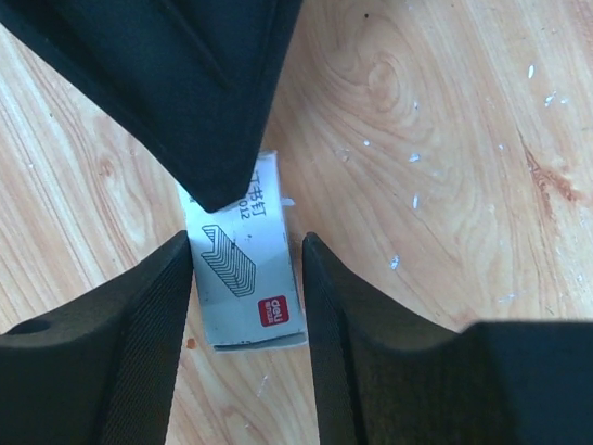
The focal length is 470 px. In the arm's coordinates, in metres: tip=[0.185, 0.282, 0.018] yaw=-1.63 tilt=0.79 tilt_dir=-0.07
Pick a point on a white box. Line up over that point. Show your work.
White box: at (240, 241)
Going straight down, the gripper lands at: (247, 243)
Offset right in the picture ≈ -0.001 m
Offset up in the picture ≈ 0.003 m
Picture right, in the arm's axes = (cos(yaw), sin(yaw)) = (cos(-1.63), sin(-1.63)) = (-0.059, -0.998)
Picture up, in the arm's axes = (-sin(yaw), cos(yaw)) = (0.998, -0.059)
Move = offset right × picture right + offset up × picture up = -0.001 × (-0.059, -0.998) + 0.003 × (0.998, -0.059) = (0.003, 0.001) m
Target = tip + move = (0.185, 0.282) + (0.003, 0.001) = (0.188, 0.283) m
Length of the move = √(0.003² + 0.001²) = 0.003 m
Lined up to begin with (within 0.02 m)? 0.003 < 0.02, so yes
